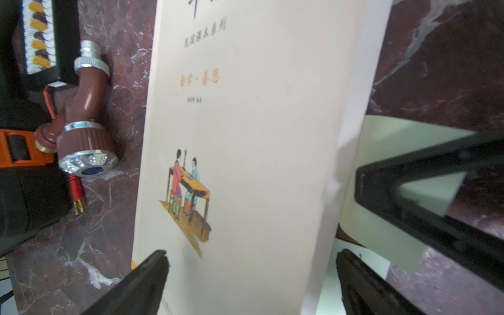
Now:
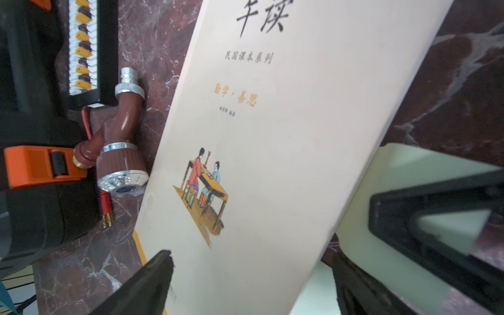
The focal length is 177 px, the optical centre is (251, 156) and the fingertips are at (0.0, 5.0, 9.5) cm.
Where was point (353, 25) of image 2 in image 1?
out of view
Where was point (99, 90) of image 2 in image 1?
[59, 67]
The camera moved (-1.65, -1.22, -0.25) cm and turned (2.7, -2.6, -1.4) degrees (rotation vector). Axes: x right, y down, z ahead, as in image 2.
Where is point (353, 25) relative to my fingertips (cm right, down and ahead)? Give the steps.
Match in image 1: out of view, so can't triangulate
Depth ≈ 8.3 cm
Right of the camera ≈ 4.8 cm
Down from the camera ≈ -5.8 cm
Offset = (right, down, depth) − fingertips = (4.8, -5.8, 8.3) − (0.0, 5.0, 9.5) = (4.8, -10.8, -1.2) cm
Between the fingers? no
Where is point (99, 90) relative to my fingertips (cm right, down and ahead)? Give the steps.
Match in image 1: (59, 67)
Lens distortion: small
With the camera's turn undone = (59, 67) rotated by (-2.7, 2.6, 1.4) degrees = (81, 77)
Shift in x = 81 − 99 = -18 px
Pixels from centre = 81 − 251 = -170 px
Depth = (focal length × move right − pixels from centre × move ahead) ÷ shift = (177 × (-1.65) − (-170) × (-0.25)) ÷ (-18) = (-292.05 − 42.5) ÷ (-18) = -334.55 ÷ (-18) = 18.6 cm
Right of the camera ≈ -16.1 cm
Down from the camera ≈ -6.5 cm
Offset = (right, down, depth) − fingertips = (-16.1, -6.5, 18.6) − (0.0, 5.0, 9.5) = (-16.1, -11.5, 9.1) cm
Between the fingers? no
